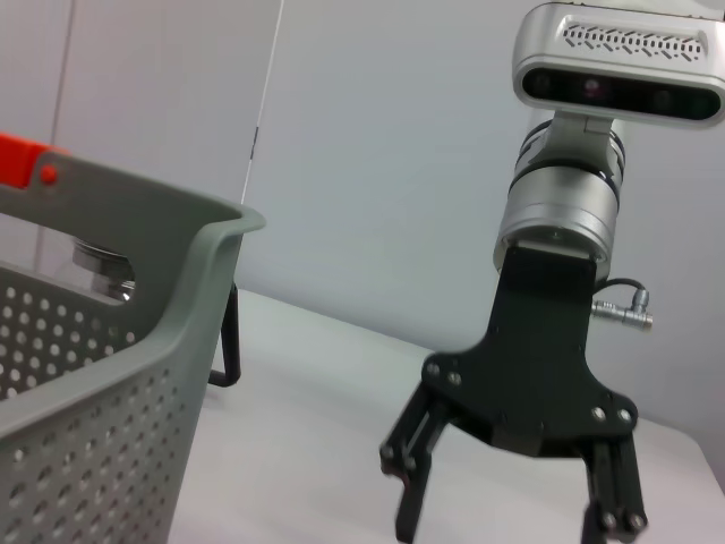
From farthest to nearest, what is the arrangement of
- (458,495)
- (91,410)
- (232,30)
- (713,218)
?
1. (232,30)
2. (713,218)
3. (458,495)
4. (91,410)

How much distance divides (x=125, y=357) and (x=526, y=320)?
0.582 feet

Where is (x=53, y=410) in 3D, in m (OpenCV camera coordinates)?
(-0.072, 0.032, 0.166)

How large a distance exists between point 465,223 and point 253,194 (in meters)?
0.279

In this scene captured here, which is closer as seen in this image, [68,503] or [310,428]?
[68,503]

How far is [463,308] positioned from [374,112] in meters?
0.263

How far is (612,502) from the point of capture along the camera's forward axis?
0.258m

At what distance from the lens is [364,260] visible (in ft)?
2.851

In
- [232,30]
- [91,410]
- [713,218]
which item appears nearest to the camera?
[91,410]

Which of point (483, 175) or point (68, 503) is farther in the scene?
point (483, 175)

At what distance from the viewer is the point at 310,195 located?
87.9cm

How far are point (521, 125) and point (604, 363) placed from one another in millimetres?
290

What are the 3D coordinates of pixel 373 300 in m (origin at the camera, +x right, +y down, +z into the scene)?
(0.024, 0.031, 0.872)

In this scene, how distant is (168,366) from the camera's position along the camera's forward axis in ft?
0.787

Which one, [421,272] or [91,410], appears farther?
[421,272]

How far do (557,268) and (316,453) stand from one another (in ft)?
0.860

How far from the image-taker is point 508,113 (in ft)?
2.611

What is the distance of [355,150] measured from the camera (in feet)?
2.803

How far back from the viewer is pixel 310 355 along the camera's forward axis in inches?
28.24

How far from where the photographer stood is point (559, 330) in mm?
303

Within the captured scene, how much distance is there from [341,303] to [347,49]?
0.313 meters

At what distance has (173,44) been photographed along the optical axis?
894 millimetres

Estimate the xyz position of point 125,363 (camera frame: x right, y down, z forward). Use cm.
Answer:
(-6.6, 2.5, 20.1)
